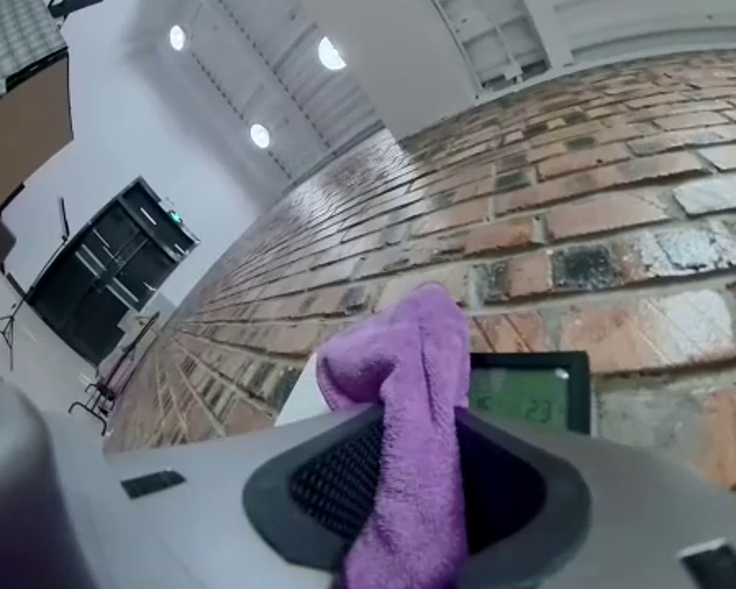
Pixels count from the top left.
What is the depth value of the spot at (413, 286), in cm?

25.1 cm.

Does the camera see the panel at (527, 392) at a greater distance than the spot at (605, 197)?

No.

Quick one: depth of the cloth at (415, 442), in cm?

8.9 cm.

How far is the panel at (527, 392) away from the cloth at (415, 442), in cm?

6.6 cm.

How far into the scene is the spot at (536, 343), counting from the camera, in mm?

130 mm.

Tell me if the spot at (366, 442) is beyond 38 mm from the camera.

Yes.

